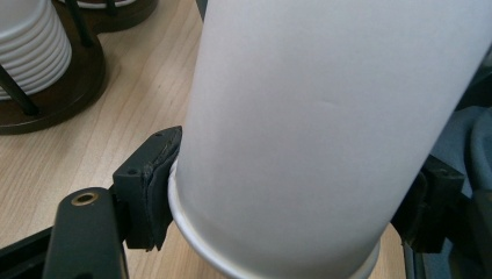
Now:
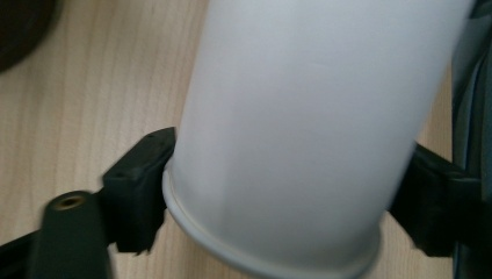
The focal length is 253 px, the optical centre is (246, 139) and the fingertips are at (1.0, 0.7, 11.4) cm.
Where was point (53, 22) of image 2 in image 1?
[94, 99]
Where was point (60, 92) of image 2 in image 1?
[82, 152]
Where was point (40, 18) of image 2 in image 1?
[86, 95]
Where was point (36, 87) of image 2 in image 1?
[63, 145]
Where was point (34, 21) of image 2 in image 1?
[81, 97]
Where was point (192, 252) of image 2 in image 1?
out of view
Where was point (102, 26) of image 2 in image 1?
[129, 108]
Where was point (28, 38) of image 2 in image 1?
[72, 108]
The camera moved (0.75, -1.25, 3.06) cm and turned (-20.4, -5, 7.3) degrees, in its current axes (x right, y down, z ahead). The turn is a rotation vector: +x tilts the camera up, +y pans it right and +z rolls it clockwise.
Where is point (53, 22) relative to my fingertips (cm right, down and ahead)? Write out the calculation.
Same point in image 1: (94, 99)
Lens distortion: small
Without the rotation = (94, 99) rotated by (20.4, 5, -7.3) degrees = (98, 23)
Shift in x = 98 - 53 = 45 px
Pixels from centre = 98 - 246 = -148 px
Depth = (focal length · move right - pixels from centre · move ahead) / shift = (253 · 0.75 - (-148) · 3.06) / 45 = (189.75 - (-452.88)) / 45 = 642.63 / 45 = 14.3 cm
Right of the camera = (x - centre x) · depth / focal length = (53 - 246) · 14.3 / 253 = -10.9 cm
Down from the camera = (y - centre y) · depth / focal length = (22 - 139) · 14.3 / 253 = -6.6 cm
From the fingertips = (right, down, depth) - fingertips = (-10.9, -6.6, 14.3) - (1.0, 0.7, 11.4) = (-11.9, -7.3, 2.9) cm
Would closing now pinch that exact spot? no
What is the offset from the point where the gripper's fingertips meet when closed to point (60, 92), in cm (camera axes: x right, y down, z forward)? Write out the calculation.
Same point in image 1: (82, 152)
Lens distortion: small
Without the rotation = (82, 152) rotated by (20.4, 5, -7.3) degrees = (105, 81)
Shift in x = 105 - 60 = 45 px
Pixels from centre = 105 - 246 = -141 px
Depth = (focal length · move right - pixels from centre · move ahead) / shift = (253 · 0.75 - (-141) · 3.06) / 45 = (189.75 - (-431.46)) / 45 = 621.21 / 45 = 13.8 cm
Right of the camera = (x - centre x) · depth / focal length = (60 - 246) · 13.8 / 253 = -10.1 cm
Down from the camera = (y - centre y) · depth / focal length = (92 - 139) · 13.8 / 253 = -2.6 cm
From the fingertips = (right, down, depth) - fingertips = (-10.1, -2.6, 13.8) - (1.0, 0.7, 11.4) = (-11.1, -3.3, 2.4) cm
Would closing now pinch that exact spot? no
